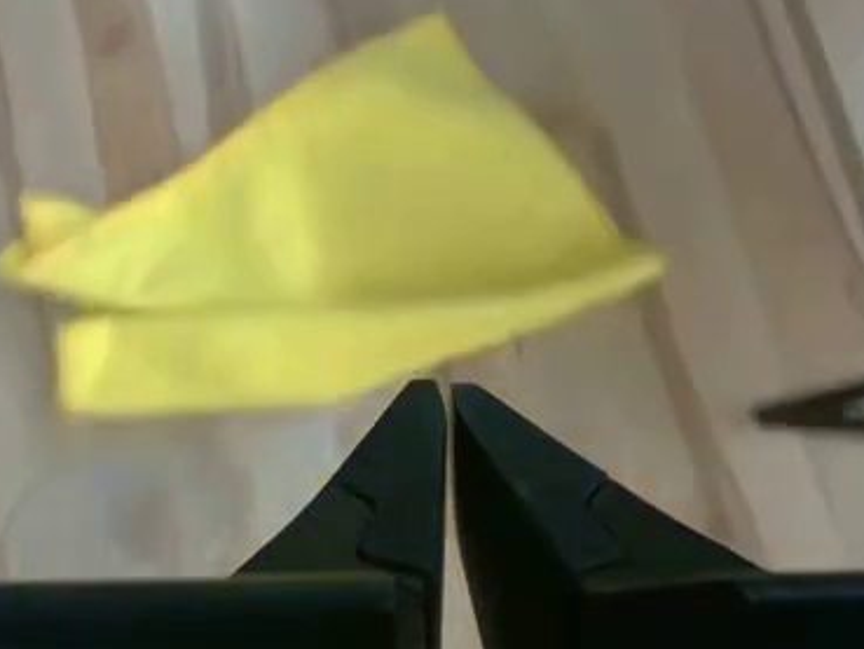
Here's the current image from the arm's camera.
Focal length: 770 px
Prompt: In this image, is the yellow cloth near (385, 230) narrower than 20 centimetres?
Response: yes

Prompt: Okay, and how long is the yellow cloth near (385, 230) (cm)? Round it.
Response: 26 centimetres

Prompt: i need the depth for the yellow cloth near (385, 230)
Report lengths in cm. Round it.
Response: 38 centimetres

